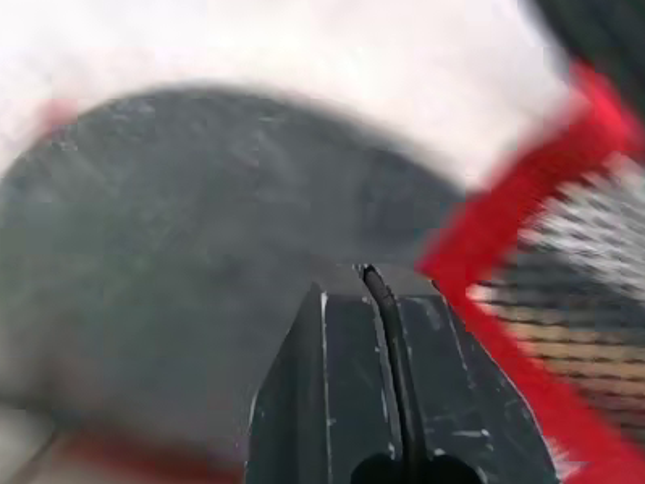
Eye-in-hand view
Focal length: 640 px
Q: How far back from the lens is the spot at (193, 287)?
A) 20.9 cm
B) 11.0 cm
A: A
Q: Does the camera see the spot at (443, 356) at a greater distance than the spot at (222, 274)?
A) No
B) Yes
A: A
Q: farther from camera: the spot at (388, 365) than the spot at (223, 256)?
A) Yes
B) No
A: B
